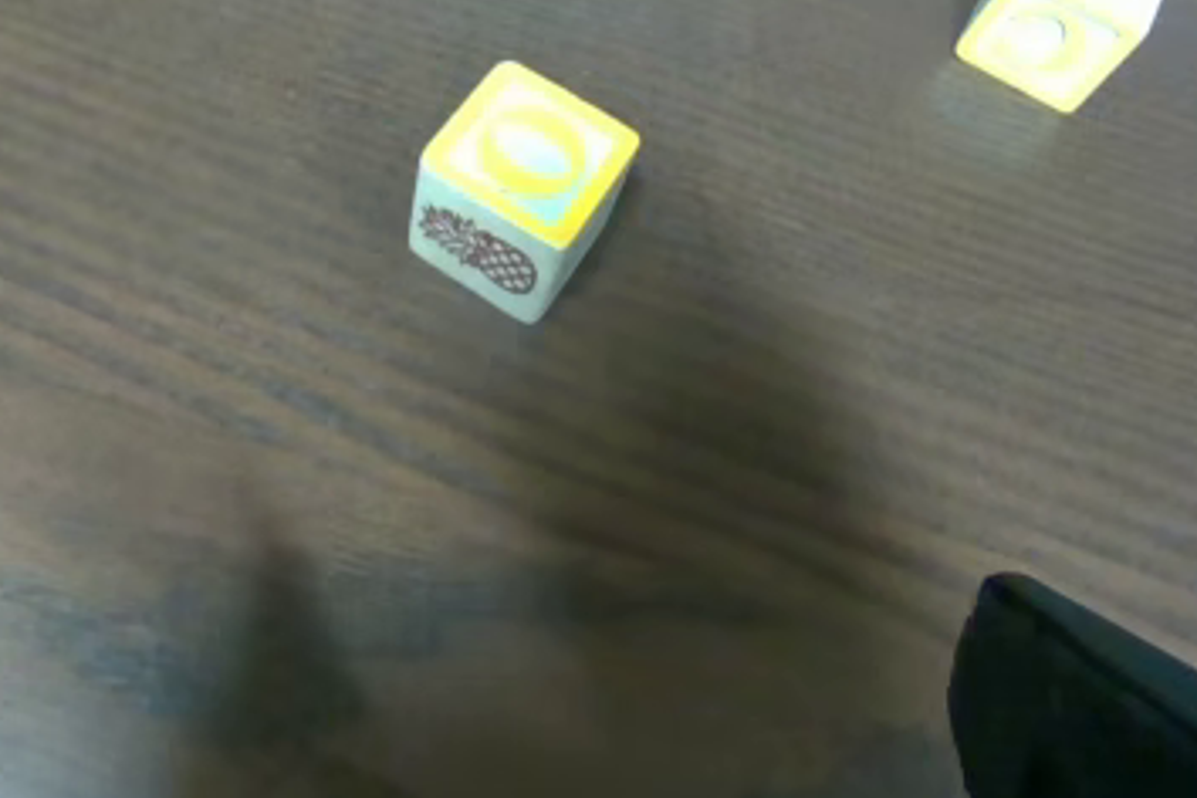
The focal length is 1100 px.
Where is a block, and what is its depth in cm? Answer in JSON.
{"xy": [529, 153], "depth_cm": 19.2}
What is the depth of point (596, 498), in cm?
19.4
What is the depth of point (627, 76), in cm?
24.3
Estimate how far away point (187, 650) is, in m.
0.174
